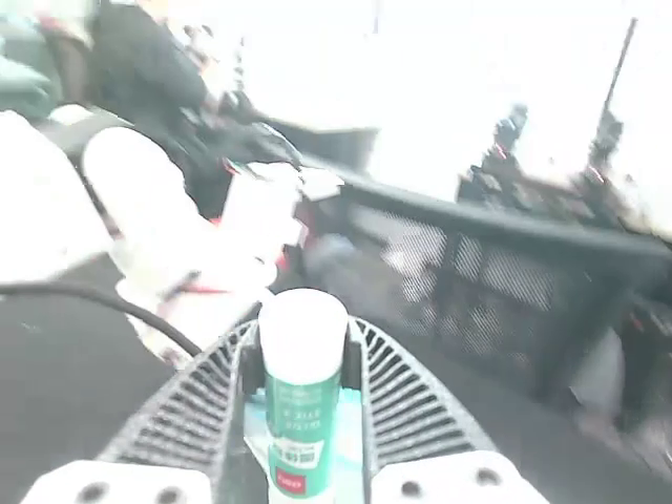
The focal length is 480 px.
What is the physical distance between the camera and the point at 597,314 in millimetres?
480

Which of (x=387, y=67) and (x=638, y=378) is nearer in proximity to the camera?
(x=638, y=378)

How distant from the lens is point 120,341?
19.91 inches

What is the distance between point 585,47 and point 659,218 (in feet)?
2.087

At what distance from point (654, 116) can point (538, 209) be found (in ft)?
1.427

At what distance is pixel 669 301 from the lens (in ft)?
4.560

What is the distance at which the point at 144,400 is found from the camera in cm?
43.7

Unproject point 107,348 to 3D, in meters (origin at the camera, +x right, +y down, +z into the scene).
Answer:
(-0.230, 0.106, 0.495)

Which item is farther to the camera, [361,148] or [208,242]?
[361,148]

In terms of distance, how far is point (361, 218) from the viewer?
55.2cm

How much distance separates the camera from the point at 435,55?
6.693 ft

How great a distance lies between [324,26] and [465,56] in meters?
0.802

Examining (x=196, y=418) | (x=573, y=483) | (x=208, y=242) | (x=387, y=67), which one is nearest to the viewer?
(x=196, y=418)

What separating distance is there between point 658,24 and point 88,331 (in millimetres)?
1484

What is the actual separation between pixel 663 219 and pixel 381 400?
146.6cm

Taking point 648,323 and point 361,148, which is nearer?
point 648,323

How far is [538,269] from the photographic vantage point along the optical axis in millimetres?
490

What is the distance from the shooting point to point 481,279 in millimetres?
533

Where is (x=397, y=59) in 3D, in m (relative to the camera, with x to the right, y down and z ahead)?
(0.306, -0.853, 2.184)

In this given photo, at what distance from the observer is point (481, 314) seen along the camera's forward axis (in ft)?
1.837

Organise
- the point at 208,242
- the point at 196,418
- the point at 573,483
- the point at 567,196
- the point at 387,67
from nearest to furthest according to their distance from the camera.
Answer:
the point at 196,418 → the point at 208,242 → the point at 573,483 → the point at 567,196 → the point at 387,67

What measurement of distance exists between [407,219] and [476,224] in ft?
0.233

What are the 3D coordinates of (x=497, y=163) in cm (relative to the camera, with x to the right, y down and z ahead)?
(43.5, -21.6, 124.7)
